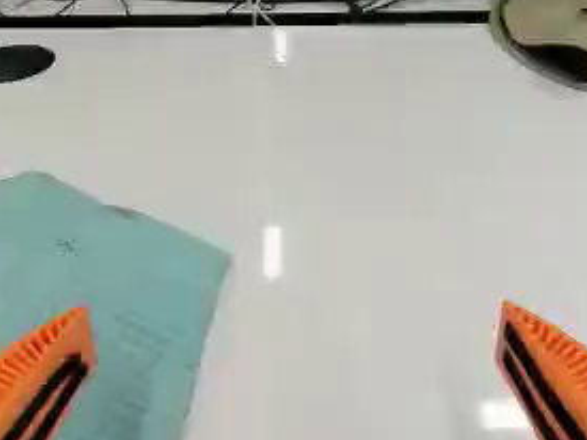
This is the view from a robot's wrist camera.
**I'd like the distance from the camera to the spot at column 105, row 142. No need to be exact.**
Approx. 42 centimetres.

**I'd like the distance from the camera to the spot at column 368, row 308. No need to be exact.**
Approx. 30 centimetres.

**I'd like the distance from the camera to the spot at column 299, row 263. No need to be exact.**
Approx. 32 centimetres.

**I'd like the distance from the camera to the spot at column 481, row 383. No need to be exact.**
Approx. 26 centimetres.

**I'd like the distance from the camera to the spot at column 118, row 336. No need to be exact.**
Approx. 27 centimetres.

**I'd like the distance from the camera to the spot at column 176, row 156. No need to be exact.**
Approx. 41 centimetres.

